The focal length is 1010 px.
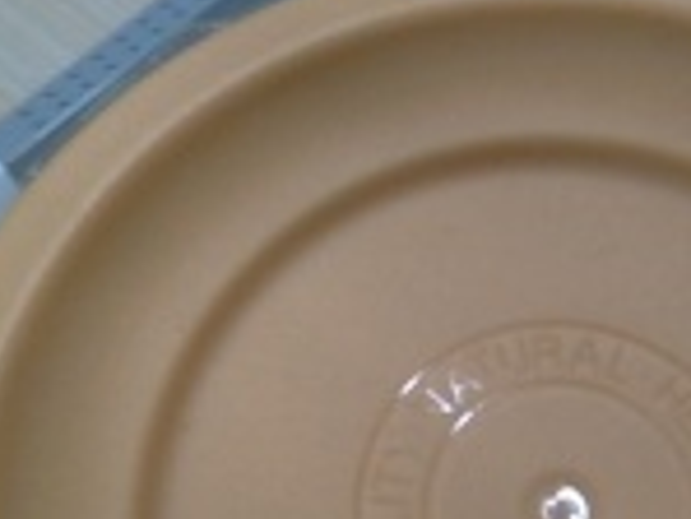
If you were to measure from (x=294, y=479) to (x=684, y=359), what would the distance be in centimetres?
3.0

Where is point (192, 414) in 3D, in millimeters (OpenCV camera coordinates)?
(-11, 12, 76)

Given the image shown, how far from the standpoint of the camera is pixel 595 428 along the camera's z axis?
2.86 inches

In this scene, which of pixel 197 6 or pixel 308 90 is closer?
pixel 308 90

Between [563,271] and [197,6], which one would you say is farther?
[197,6]

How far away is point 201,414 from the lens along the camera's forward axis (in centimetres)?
7.6

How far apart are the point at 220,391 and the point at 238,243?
0.037ft

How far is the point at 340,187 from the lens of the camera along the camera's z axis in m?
0.080

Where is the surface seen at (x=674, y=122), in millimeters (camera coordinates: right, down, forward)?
(26, -11, 78)

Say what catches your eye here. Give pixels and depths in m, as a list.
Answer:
- lid [586, 484]: 0.071 m

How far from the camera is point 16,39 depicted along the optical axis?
1.100 ft

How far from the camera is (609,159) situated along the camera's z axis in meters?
0.080

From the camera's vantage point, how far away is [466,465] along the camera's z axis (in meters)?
0.072

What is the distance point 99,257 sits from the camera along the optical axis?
0.248 feet

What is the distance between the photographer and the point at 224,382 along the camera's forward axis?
0.077 meters

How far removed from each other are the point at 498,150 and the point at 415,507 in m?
0.029

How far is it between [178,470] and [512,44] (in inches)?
1.63
